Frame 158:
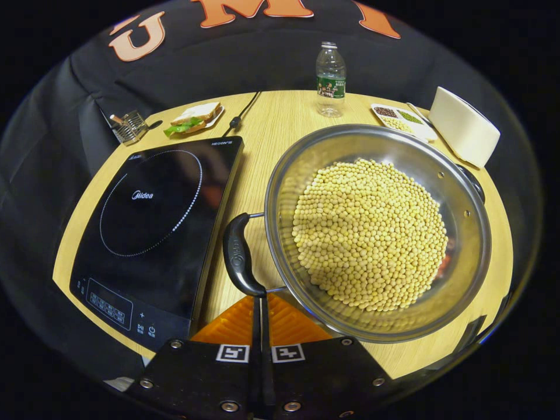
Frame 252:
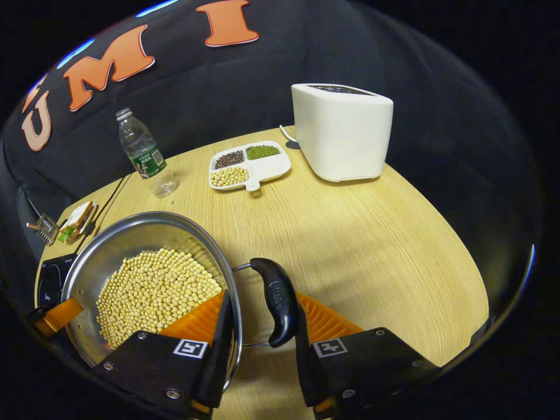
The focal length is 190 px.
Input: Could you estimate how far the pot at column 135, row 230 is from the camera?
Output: 18.4 centimeters
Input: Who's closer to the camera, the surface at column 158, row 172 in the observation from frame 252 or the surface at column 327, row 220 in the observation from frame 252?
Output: The surface at column 327, row 220 in the observation from frame 252
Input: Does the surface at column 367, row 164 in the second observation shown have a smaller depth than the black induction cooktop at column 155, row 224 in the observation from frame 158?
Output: No
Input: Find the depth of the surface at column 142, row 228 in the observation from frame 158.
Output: 17.7 centimeters
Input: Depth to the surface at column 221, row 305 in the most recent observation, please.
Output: 10.6 centimeters
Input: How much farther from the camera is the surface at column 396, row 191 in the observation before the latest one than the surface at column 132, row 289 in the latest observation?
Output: 6.1 centimeters
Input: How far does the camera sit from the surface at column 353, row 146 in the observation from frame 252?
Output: 22.7 centimeters
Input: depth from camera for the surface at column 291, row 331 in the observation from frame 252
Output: 9.5 centimeters
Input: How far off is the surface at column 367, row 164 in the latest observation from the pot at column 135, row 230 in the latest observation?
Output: 33.8 centimeters
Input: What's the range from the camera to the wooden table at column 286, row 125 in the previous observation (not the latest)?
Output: 35.9 centimeters
